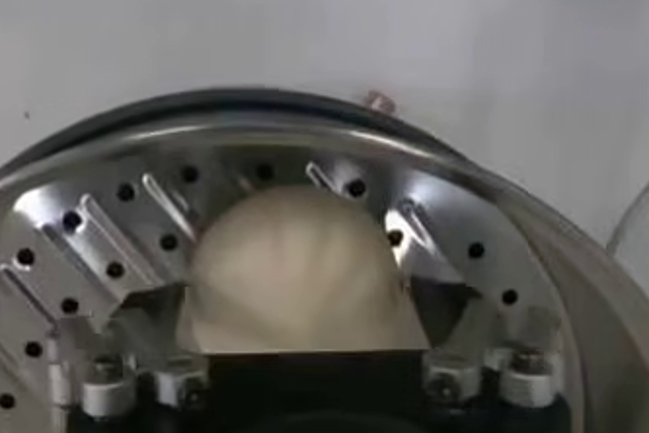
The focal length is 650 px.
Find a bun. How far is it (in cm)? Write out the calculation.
Pixel: (293, 274)
Edges: (191, 270), (393, 266)
Apparent size = √((393 - 191)² + (270 - 266)²) = 202 px
True size ≈ 7.6 cm
Depth = focal length × true size / apparent size = 650 × 7.6 / 202 = 24.5 cm
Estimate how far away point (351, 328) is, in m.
0.23
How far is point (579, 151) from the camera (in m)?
0.40
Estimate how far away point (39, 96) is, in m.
0.38
